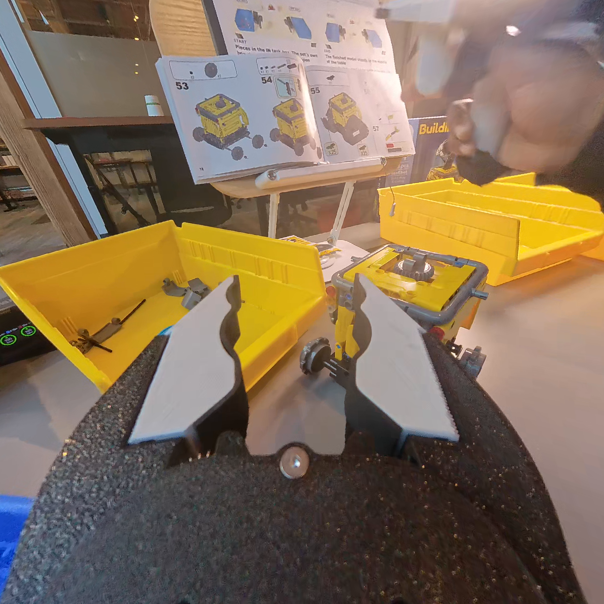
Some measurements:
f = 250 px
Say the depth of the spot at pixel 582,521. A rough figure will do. approx. 0.15 m
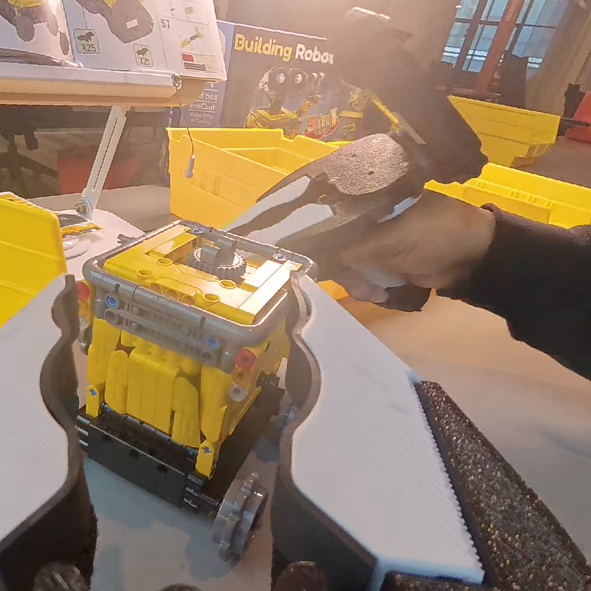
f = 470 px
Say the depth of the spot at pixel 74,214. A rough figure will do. approx. 0.49 m
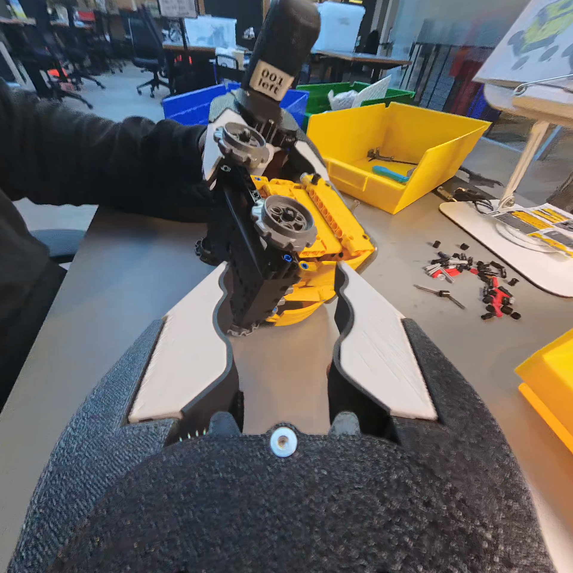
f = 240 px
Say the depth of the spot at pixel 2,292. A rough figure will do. approx. 0.19 m
